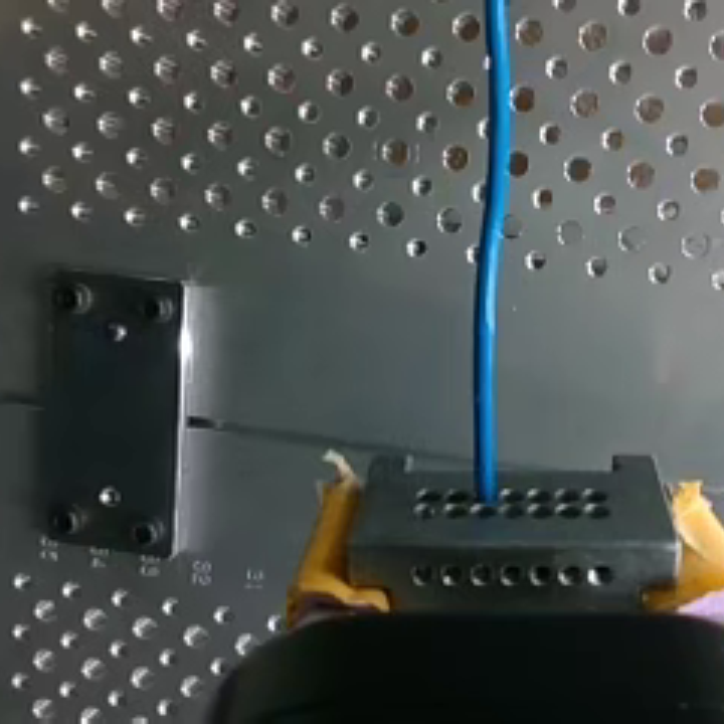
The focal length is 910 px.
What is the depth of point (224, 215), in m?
0.309
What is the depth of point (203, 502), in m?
0.327
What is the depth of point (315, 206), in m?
0.304
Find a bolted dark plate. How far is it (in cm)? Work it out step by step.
Pixel: (113, 408)
Opposite edges: (99, 548), (115, 277)
Apparent span = sqrt((115 - 99)**2 + (548 - 277)**2) = 271 px
True span ~ 9.8 cm
Depth = focal length * true span / apparent span = 910 * 9.8 / 271 = 32.9 cm
